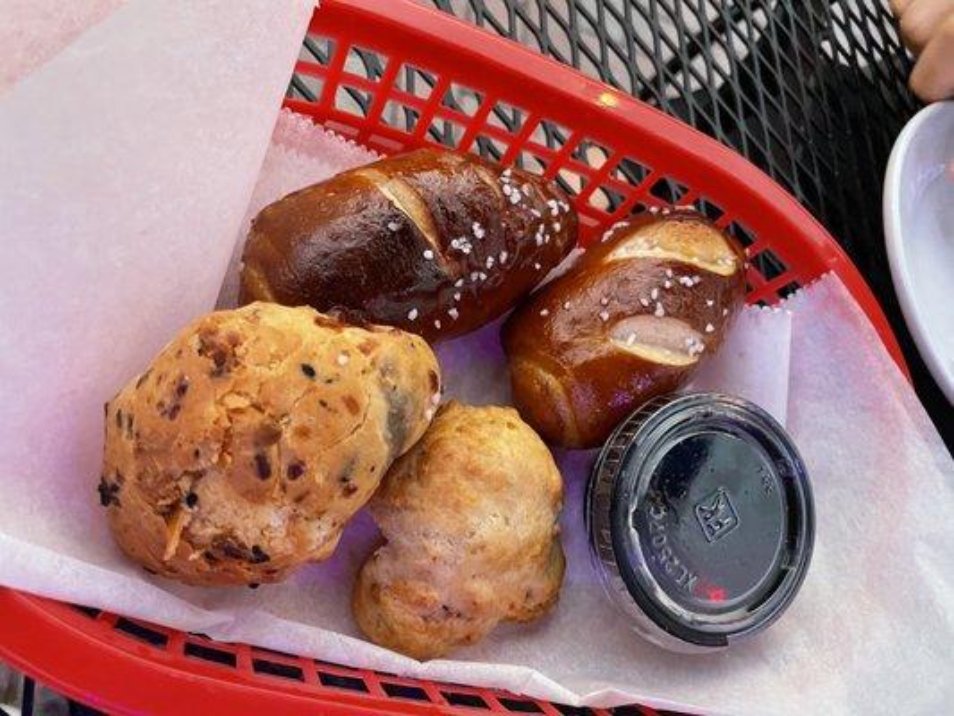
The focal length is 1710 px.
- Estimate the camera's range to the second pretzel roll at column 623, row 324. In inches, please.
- 18.5 inches
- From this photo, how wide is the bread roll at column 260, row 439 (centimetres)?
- 6.2 centimetres
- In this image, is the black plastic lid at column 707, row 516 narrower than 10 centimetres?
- yep
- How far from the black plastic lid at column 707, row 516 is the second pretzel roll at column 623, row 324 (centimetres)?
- 5.8 centimetres
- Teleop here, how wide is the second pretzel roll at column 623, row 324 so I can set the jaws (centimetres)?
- 4.4 centimetres
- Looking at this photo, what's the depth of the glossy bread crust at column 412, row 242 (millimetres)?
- 445 millimetres
